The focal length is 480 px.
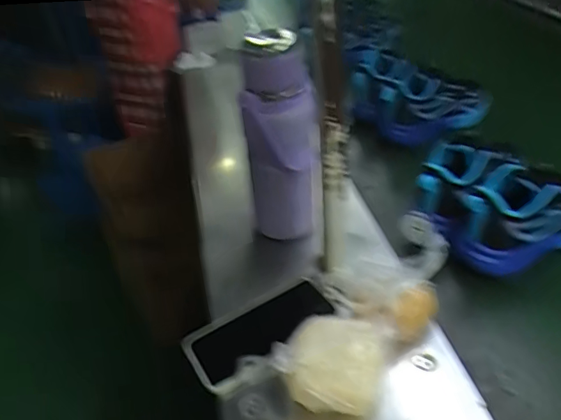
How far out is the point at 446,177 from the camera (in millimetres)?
594

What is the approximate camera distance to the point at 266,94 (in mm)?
532

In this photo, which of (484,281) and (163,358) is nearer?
(484,281)

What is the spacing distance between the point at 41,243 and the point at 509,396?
1146 millimetres

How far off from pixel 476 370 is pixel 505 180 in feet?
0.79

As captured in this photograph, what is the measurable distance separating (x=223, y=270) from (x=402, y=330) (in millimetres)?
292

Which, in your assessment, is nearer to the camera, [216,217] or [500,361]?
[500,361]

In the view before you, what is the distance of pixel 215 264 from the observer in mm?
715

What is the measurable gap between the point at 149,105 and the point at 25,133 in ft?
1.46

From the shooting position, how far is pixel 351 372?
42.1cm

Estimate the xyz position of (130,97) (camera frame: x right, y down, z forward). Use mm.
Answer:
(-423, -316, 1357)

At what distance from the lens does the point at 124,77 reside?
1262mm

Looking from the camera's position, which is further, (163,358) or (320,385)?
(163,358)

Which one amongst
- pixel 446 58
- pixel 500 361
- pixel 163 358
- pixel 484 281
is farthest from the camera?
pixel 163 358

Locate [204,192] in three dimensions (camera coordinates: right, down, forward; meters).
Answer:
(-0.129, -0.030, 0.822)

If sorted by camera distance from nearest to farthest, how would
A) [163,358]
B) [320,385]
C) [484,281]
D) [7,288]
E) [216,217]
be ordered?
[320,385], [484,281], [216,217], [7,288], [163,358]

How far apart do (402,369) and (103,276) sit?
89.1 cm

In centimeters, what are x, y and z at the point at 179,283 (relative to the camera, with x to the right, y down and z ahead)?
(-25.0, 18.1, 119.0)

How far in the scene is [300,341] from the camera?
17.90 inches

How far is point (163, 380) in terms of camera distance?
1.40 metres

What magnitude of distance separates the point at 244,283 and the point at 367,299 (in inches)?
8.60

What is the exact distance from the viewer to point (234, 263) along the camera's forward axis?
2.273 feet

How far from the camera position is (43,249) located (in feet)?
4.06
